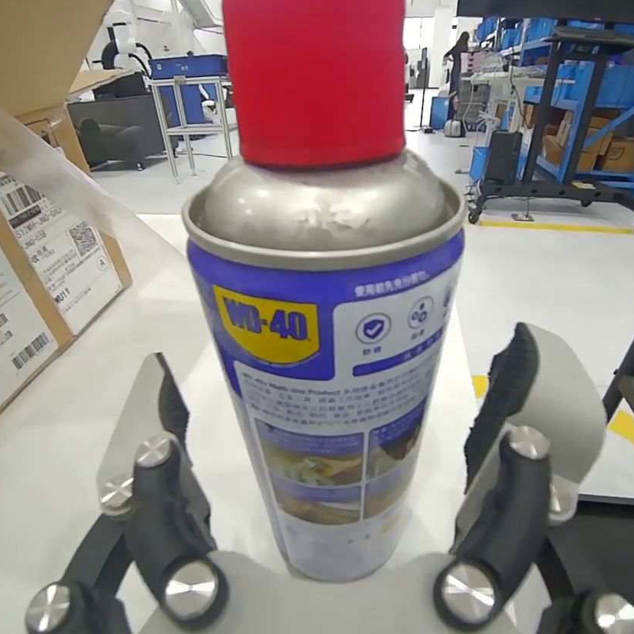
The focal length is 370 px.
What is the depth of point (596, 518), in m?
0.766
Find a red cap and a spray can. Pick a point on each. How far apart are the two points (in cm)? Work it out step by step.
Red cap: at (315, 51), depth: about 5.9 cm
Spray can: at (325, 244), depth: about 6.3 cm
Gap across the image: about 3.2 cm
Depth gap = 6.3 - 5.9 = 0.4 cm
Straight-line distance = sqrt(gap across the image^2 + depth gap^2) = sqrt(3.2^2 + 0.4^2) = 3.2 cm
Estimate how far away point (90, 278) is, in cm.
30.9
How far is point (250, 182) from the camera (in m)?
0.069
